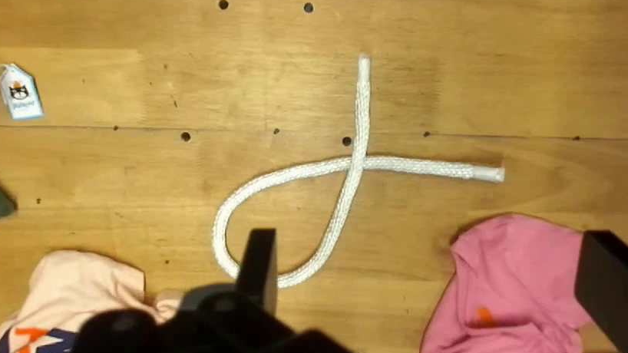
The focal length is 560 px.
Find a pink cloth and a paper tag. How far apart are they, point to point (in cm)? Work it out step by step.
Pink cloth: at (510, 316), depth ~ 58.3 cm
Paper tag: at (18, 92), depth ~ 55.9 cm
Gap in the image plane ~ 54.5 cm
Depth gap = 58.3 - 55.9 = 2.4 cm
Straight-line distance = sqrt(gap in the image plane**2 + depth gap**2) = sqrt(54.5**2 + 2.4**2) = 54.6 cm
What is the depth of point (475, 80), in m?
0.542
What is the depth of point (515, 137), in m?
0.551
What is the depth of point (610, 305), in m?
0.142
